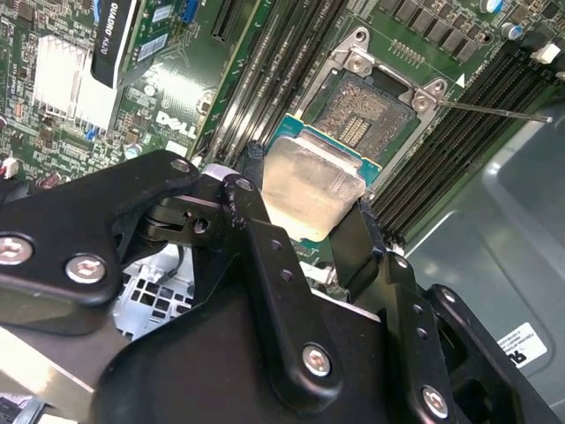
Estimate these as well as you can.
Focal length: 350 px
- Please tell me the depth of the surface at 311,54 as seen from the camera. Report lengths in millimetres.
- 191 mm
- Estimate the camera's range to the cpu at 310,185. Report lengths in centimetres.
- 14 cm
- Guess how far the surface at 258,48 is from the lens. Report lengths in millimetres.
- 192 mm
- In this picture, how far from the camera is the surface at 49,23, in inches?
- 7 in
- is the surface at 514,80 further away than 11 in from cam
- no
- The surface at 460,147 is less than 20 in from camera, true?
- yes
